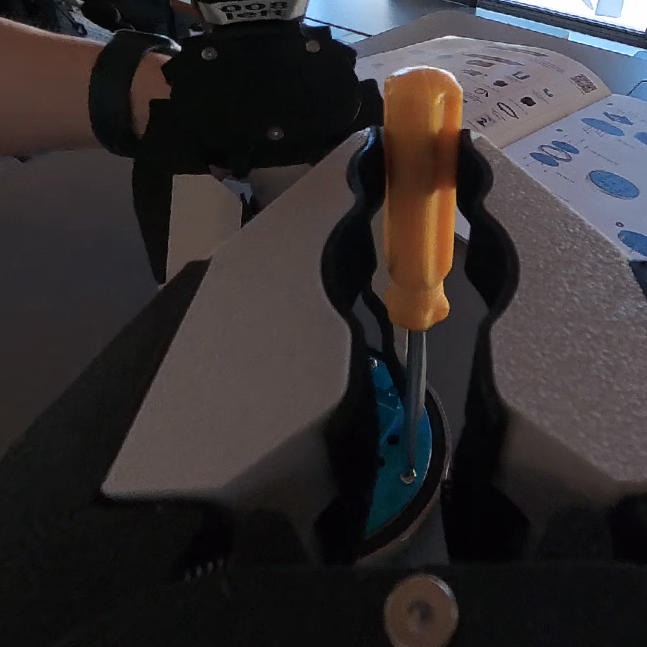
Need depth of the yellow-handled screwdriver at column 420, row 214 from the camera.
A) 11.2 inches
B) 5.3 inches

B) 5.3 inches

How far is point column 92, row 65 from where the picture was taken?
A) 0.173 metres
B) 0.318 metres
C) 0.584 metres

B) 0.318 metres

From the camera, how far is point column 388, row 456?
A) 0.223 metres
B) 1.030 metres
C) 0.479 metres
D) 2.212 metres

A) 0.223 metres

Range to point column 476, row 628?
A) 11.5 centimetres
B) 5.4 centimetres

B) 5.4 centimetres

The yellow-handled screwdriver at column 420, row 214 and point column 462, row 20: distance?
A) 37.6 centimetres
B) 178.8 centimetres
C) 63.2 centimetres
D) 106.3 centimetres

C) 63.2 centimetres

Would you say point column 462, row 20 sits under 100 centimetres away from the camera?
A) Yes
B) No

A) Yes

